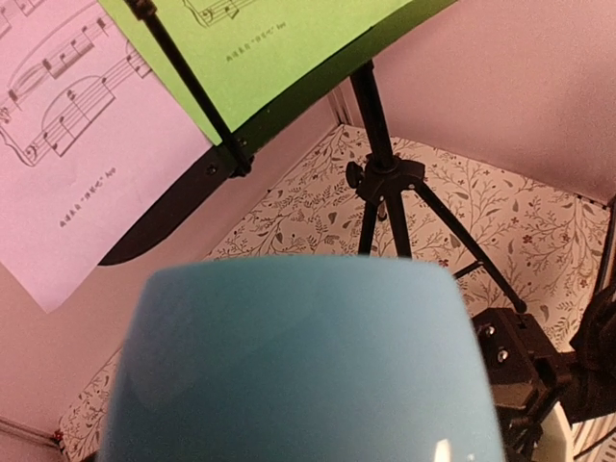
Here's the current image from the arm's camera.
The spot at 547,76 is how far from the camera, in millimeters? Roughly 426 millimeters from the viewpoint.
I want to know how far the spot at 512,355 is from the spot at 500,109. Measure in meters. ~0.579 meters
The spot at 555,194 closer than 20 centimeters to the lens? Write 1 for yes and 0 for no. 0
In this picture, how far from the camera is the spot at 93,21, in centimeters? The camera is 7.6 centimeters from the spot at 93,21.
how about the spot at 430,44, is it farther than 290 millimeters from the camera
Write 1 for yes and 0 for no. 1
